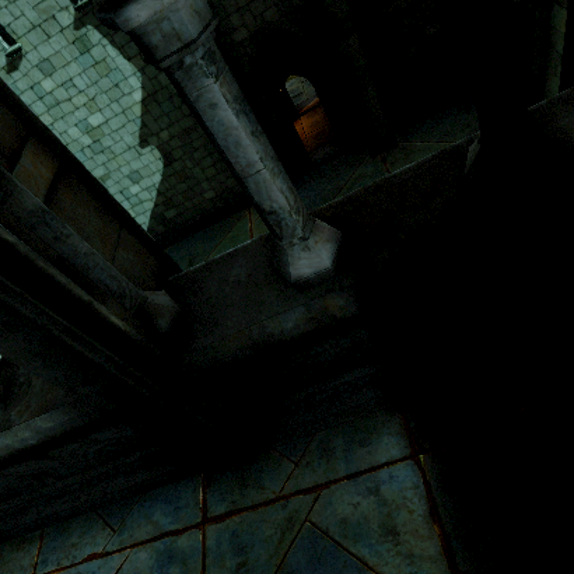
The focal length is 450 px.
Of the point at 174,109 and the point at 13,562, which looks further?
the point at 174,109

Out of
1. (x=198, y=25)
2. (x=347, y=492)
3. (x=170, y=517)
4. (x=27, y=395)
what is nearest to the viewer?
(x=198, y=25)

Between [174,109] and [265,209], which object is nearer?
[265,209]

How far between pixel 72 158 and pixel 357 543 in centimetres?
238

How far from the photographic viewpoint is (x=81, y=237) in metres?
2.13

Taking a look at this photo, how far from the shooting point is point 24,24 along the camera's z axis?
36.8 feet

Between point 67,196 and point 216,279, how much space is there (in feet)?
2.64

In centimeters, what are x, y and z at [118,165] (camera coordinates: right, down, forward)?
(-486, -344, 1355)

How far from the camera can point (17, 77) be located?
11952 mm

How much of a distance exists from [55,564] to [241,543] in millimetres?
1457

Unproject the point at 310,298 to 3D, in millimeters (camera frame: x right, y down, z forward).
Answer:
(111, 63, 2083)

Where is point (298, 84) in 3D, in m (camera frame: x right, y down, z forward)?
(0.52, -7.97, 18.58)

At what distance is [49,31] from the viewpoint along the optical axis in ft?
37.3

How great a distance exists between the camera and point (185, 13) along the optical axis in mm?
1386

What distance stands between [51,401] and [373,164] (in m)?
11.8

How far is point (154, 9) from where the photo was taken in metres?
1.32

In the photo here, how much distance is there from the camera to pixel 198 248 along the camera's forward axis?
14278mm

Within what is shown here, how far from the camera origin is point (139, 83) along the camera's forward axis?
1222cm

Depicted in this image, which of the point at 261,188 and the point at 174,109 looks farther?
the point at 174,109

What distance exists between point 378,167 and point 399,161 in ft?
1.95

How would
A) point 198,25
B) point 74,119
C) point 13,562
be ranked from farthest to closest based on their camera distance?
1. point 74,119
2. point 13,562
3. point 198,25

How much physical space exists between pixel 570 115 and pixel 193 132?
1223 cm

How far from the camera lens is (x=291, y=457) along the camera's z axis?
2.68 metres
